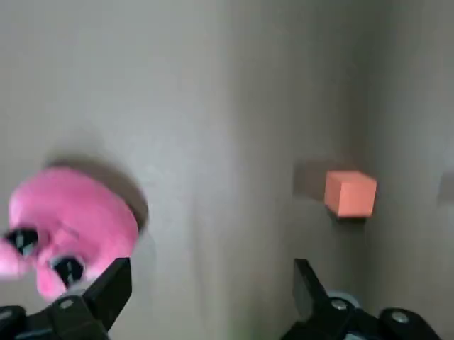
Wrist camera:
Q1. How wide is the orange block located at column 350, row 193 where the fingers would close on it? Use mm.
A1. 86

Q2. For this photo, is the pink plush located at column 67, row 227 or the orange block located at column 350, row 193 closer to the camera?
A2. pink plush

